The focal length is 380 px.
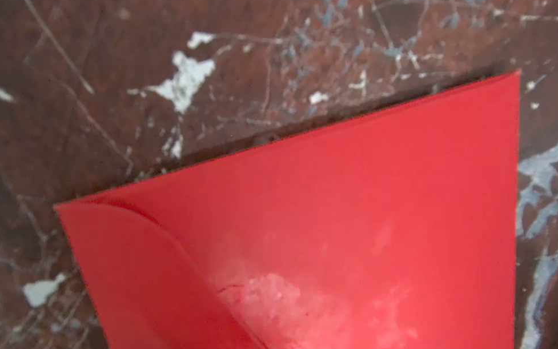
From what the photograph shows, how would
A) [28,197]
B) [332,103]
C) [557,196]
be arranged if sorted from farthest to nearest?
[557,196]
[332,103]
[28,197]

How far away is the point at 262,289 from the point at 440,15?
0.073 m

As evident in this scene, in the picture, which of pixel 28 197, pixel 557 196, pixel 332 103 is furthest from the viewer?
pixel 557 196

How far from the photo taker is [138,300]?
0.260ft

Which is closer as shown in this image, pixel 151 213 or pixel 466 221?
pixel 151 213

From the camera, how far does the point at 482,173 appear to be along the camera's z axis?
0.351 ft

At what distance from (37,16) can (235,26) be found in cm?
3.6

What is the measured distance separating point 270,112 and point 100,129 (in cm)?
3.5

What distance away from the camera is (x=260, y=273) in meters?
0.088

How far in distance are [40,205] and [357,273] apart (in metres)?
0.074

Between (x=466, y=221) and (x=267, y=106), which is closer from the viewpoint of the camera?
(x=267, y=106)

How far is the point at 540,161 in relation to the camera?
0.381 feet

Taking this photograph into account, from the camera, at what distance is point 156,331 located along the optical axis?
0.082 metres

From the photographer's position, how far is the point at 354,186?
0.093m

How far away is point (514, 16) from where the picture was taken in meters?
0.104

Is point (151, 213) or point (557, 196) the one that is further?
point (557, 196)

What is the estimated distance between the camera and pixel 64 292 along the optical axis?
75 mm

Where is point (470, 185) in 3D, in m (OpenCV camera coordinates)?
(0.049, 0.003, 0.106)

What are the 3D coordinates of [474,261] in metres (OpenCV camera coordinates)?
(0.054, 0.023, 0.112)

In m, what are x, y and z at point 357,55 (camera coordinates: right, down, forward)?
(0.017, -0.025, 0.091)

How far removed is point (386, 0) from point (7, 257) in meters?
0.095

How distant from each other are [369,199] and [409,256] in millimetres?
20

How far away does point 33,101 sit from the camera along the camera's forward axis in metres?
0.068
